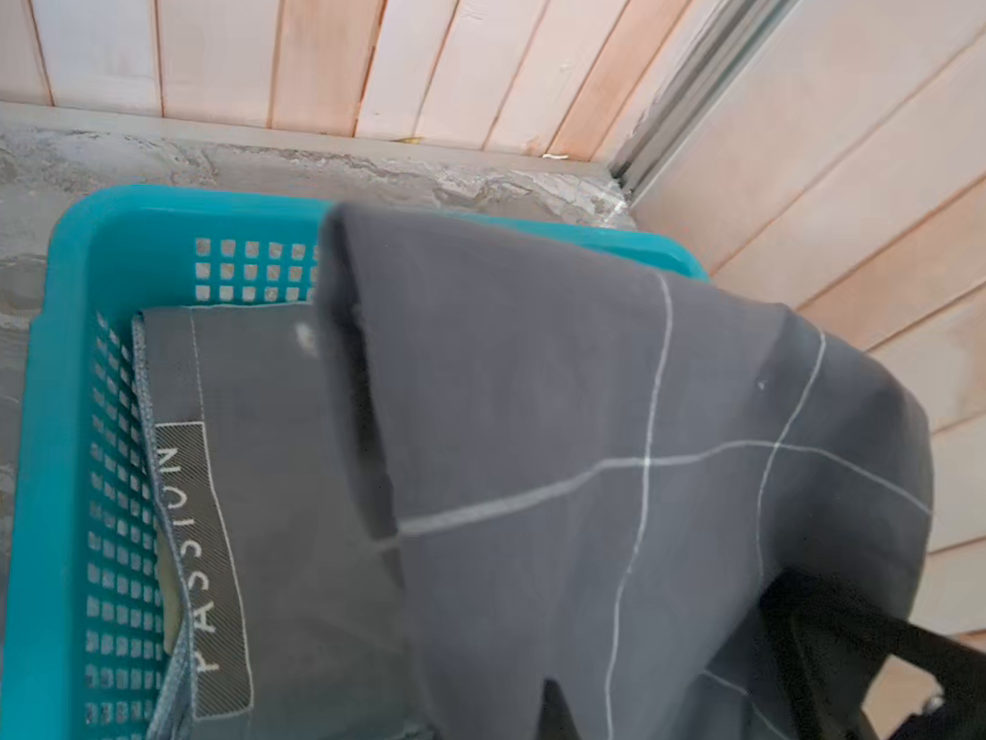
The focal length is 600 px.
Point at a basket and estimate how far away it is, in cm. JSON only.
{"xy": [152, 246], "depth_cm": 26.4}
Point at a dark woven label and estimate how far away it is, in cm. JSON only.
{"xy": [181, 439], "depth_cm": 24.1}
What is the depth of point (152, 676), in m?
0.242
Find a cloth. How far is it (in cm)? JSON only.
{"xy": [716, 480], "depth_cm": 15.4}
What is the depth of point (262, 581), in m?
0.221
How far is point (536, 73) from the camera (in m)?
0.480
